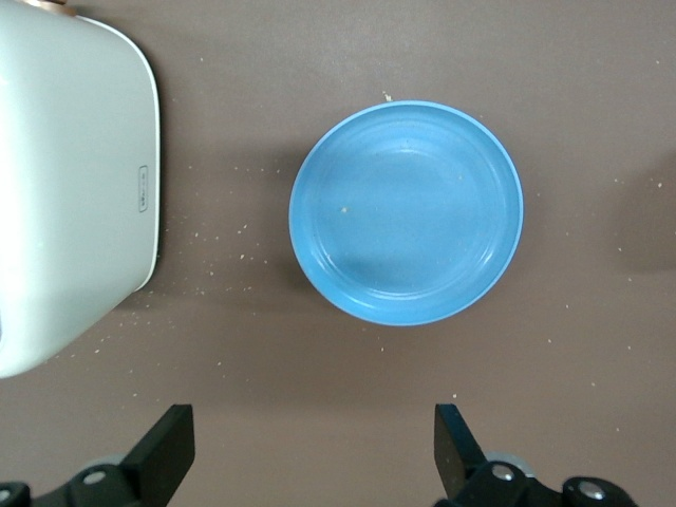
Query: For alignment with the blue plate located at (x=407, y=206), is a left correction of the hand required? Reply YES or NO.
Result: NO.
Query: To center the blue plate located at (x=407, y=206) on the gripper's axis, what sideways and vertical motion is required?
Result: 6.8 centimeters right and 9.0 centimeters up.
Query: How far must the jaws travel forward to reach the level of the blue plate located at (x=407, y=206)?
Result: 20.8 centimeters.
